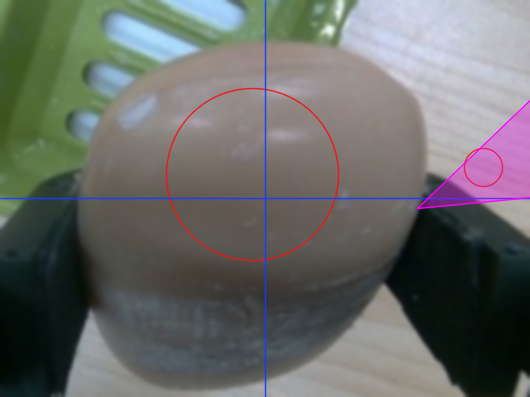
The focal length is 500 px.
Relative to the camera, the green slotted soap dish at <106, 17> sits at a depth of 15 cm.
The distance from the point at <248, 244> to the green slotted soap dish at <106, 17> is 11 cm.
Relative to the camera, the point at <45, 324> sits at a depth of 7 cm.
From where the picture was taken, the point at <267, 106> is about 7 cm away.
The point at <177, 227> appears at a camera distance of 7 cm.
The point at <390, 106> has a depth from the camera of 8 cm.
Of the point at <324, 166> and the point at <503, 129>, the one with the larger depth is the point at <503, 129>.
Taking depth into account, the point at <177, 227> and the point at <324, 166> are 2 cm apart.
